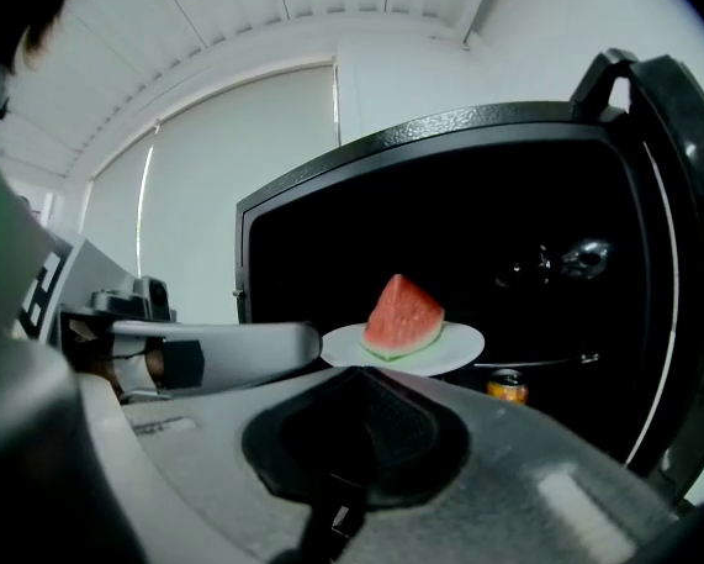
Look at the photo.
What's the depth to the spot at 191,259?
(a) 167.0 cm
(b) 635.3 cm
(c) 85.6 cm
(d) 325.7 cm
c
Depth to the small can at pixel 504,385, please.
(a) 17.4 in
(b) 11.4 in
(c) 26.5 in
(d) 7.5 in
d
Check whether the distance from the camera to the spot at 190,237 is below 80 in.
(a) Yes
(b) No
a
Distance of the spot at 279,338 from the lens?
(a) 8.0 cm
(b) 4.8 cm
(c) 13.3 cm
a
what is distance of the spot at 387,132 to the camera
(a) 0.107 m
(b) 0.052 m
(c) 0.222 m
a
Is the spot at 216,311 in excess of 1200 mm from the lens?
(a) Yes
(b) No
b
